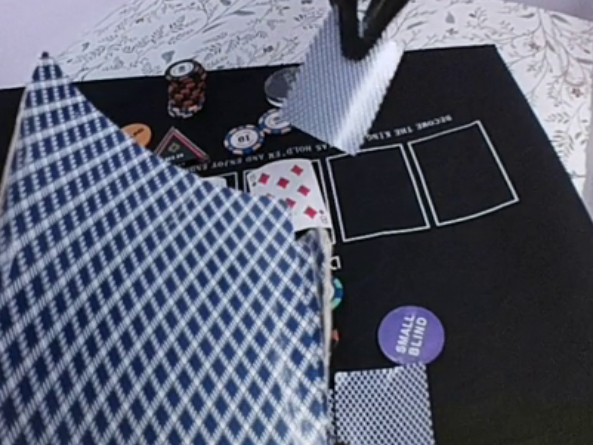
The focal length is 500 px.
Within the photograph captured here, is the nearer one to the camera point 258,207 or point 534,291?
point 258,207

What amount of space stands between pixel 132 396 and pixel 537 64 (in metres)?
0.58

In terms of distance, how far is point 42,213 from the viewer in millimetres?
64

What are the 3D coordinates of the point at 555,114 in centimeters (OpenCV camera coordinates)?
(26.5, -10.6, 46.1)

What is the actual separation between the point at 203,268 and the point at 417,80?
0.46 metres

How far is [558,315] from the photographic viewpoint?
1.052ft

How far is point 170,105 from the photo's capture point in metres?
0.52

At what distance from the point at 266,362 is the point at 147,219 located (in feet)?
0.10

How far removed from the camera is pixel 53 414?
5.3 centimetres

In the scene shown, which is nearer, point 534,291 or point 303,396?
point 303,396

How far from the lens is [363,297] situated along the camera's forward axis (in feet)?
1.19

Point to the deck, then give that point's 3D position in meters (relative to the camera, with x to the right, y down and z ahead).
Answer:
(144, 349), at (-0.021, 0.018, 0.066)

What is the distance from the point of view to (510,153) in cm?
41.3

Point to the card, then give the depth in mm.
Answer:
(348,90), 311 mm

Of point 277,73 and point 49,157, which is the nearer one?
point 49,157

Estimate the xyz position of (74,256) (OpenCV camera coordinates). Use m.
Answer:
(-0.031, 0.005, 0.065)

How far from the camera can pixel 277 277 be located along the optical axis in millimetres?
90

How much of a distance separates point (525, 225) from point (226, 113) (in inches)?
12.28

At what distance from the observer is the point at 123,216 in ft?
0.25
